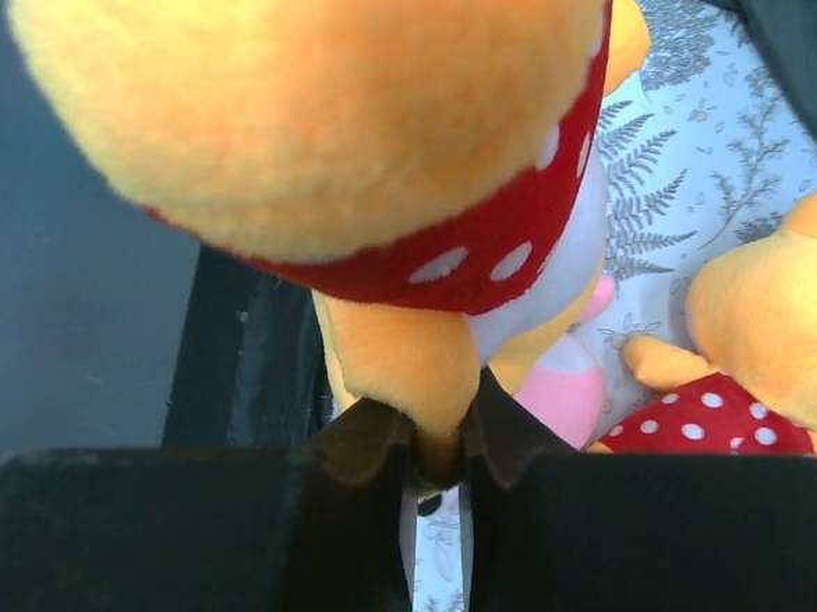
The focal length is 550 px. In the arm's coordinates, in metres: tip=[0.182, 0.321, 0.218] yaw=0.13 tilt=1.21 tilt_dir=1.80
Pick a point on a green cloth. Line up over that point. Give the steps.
Green cloth: pixel (813, 3)
Where the gripper would land: (441, 355)
Error right in the image ≈ 0.194 m
Error up in the image ≈ 0.248 m
Image right, in the arm's axes = (cos(yaw), sin(yaw)) = (cos(0.13), sin(0.13)) = (0.992, 0.130)
Image up, in the arm's axes = (-sin(yaw), cos(yaw)) = (-0.130, 0.992)
Move = error right · image right + error up · image up = 0.194 · (0.992, 0.130) + 0.248 · (-0.130, 0.992) = (0.160, 0.271) m
Target = tip + move = (0.182, 0.321) + (0.160, 0.271) = (0.342, 0.592) m
Distance to move = √(0.160² + 0.271²) = 0.315 m
Lined up before moving (within 0.02 m)? 0.315 ≥ 0.02, so no
